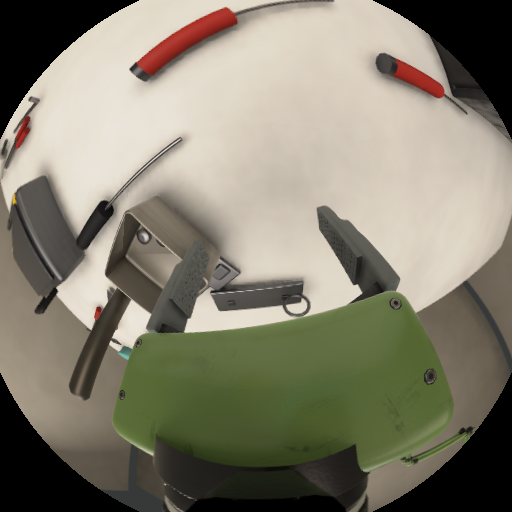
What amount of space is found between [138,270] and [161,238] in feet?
0.478

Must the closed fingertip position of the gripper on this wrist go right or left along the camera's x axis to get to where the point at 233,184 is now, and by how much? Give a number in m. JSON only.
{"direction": "left", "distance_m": 0.028}

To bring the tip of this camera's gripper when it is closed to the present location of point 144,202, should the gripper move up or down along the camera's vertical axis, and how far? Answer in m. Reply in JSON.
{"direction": "up", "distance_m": 0.040}

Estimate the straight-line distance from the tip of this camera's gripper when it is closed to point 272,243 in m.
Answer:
0.081

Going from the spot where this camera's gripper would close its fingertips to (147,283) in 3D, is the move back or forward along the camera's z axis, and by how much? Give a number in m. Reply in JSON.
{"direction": "forward", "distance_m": 0.096}

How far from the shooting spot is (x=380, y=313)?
1.44 inches

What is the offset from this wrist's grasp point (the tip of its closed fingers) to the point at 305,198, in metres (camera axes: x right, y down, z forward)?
(0.056, -0.049, 0.042)

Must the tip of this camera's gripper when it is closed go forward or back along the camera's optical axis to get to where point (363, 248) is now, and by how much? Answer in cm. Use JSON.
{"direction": "back", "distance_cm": 7.0}

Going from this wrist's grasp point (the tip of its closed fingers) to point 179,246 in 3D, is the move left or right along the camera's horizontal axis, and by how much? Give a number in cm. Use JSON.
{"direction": "left", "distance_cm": 8.2}

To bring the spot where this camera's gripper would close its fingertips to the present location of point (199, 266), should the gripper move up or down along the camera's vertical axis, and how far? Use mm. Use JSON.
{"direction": "down", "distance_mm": 28}

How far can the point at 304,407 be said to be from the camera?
2.6cm

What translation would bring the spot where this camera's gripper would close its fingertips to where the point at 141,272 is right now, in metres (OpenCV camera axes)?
(-0.197, 0.047, 0.097)

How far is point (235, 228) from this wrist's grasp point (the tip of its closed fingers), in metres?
0.073

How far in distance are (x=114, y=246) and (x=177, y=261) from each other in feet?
0.312

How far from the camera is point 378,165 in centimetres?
15.3

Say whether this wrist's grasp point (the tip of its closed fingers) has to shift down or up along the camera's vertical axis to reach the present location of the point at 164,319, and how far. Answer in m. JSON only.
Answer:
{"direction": "down", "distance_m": 0.056}

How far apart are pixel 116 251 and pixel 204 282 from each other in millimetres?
135

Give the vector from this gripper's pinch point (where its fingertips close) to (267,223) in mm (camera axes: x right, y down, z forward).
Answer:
(11, -21, 61)

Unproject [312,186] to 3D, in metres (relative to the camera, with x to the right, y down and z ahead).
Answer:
(0.065, -0.080, 0.178)

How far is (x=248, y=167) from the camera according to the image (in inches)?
6.54
